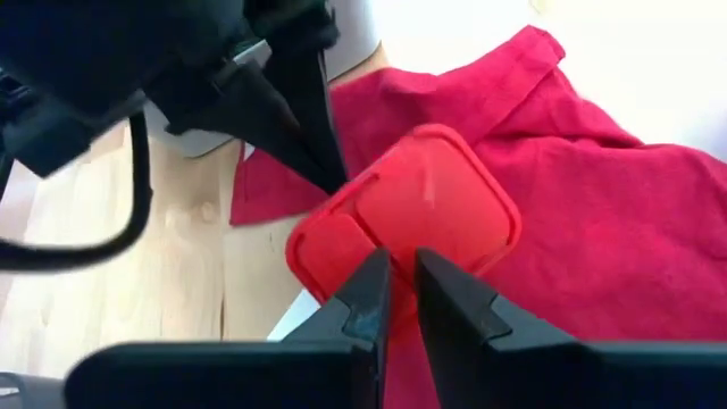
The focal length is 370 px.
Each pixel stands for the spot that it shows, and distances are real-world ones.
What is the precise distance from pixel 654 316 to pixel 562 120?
85 mm

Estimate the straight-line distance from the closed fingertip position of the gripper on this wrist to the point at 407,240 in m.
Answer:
0.009

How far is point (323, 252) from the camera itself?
0.372 ft

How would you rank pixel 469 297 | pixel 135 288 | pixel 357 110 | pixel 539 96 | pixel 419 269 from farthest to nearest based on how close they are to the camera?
pixel 135 288 > pixel 357 110 > pixel 539 96 > pixel 419 269 > pixel 469 297

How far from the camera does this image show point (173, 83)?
12.8 cm

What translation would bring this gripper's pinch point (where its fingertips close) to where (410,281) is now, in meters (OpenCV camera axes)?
(0.003, 0.004, 0.002)

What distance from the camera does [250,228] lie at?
0.754 feet

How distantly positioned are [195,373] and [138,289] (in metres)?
0.245

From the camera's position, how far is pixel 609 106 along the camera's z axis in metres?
0.189

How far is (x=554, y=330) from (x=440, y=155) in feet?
0.207

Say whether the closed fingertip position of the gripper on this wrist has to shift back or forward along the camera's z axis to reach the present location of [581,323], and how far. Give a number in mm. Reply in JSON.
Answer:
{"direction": "forward", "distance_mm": 26}

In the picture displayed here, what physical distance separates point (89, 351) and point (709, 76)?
37.8cm

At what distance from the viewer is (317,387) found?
1.39 inches

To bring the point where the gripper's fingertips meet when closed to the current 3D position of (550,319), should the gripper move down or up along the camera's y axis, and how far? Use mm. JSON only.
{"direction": "down", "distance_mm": 25}

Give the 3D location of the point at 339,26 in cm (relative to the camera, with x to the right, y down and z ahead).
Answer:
(-1.6, -11.5, 23.6)

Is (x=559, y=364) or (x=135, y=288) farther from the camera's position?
(x=135, y=288)

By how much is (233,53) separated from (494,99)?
11.5 centimetres

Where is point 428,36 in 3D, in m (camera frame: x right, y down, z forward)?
(0.045, -0.117, 0.255)

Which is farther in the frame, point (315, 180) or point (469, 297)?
point (315, 180)

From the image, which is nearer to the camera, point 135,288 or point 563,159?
point 563,159

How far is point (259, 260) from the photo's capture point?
0.218m

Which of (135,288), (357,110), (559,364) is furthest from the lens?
(135,288)

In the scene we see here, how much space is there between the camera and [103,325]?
0.234 metres

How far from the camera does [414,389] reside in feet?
0.503

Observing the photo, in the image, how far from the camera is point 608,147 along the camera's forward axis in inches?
6.23

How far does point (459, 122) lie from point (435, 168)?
0.217 ft

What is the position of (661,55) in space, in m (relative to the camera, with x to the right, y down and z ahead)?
(0.157, -0.080, 0.193)
